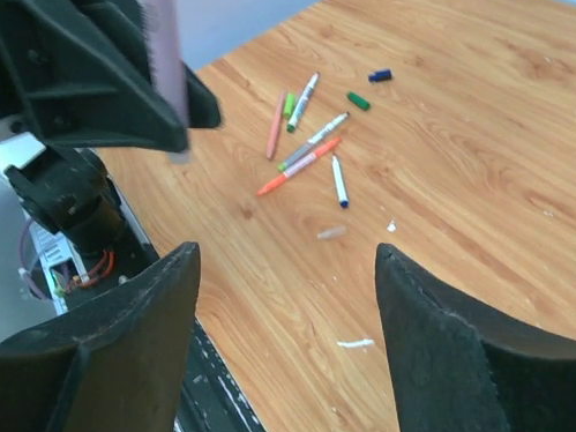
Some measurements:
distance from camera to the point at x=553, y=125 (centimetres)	53.1
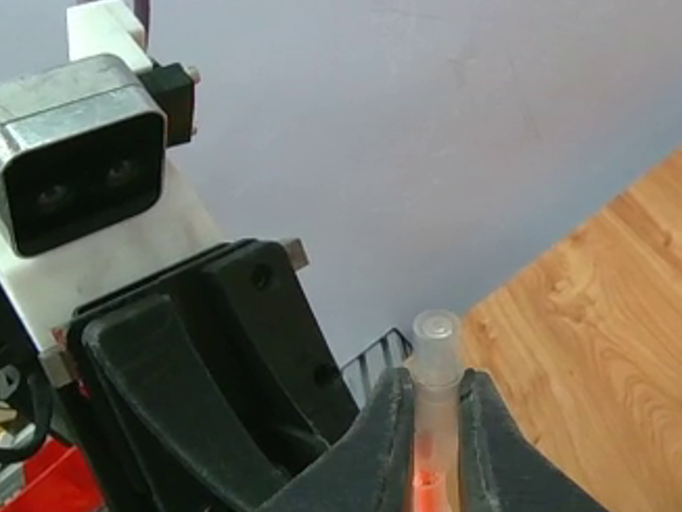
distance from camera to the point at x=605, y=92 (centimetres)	75.7
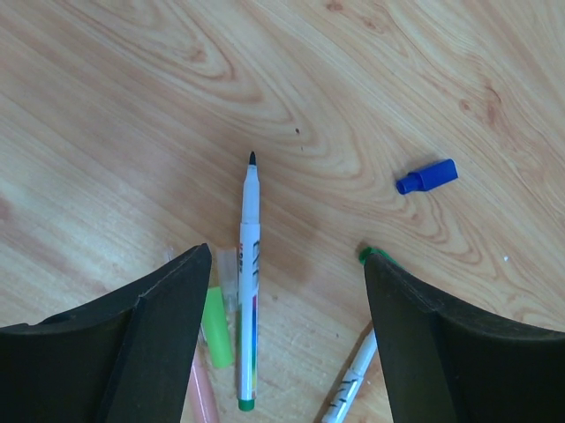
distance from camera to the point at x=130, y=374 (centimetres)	7.8
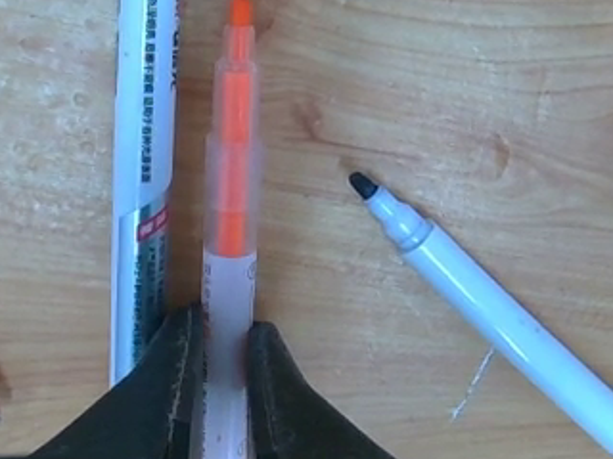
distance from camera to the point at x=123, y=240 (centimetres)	13.6
